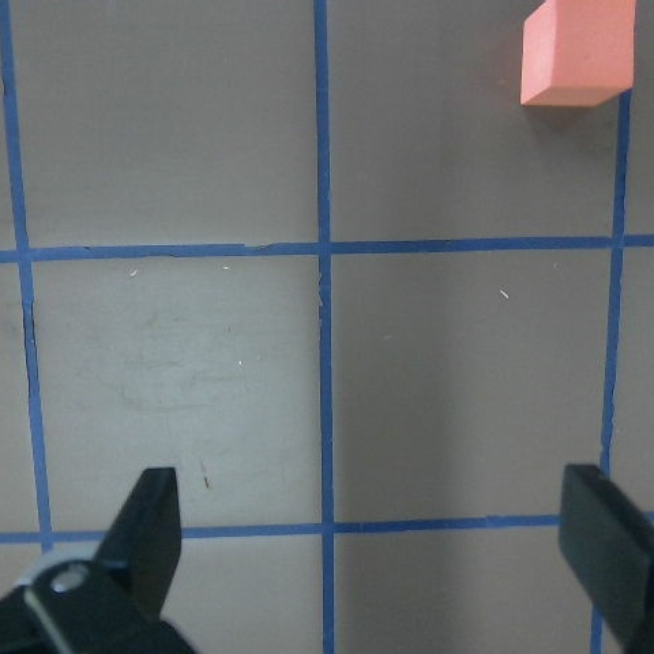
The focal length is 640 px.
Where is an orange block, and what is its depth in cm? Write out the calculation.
Location: (577, 40)
Endpoints: (523, 50), (632, 54)
Size in pixels = sqrt((632 - 523)^2 + (54 - 50)^2) = 109 px
Real size ≈ 7.8 cm
Distance = focal length * real size / size in pixels = 640 * 7.8 / 109 = 45.8 cm
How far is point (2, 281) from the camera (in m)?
0.514
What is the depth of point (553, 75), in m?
0.443
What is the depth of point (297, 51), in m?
0.494
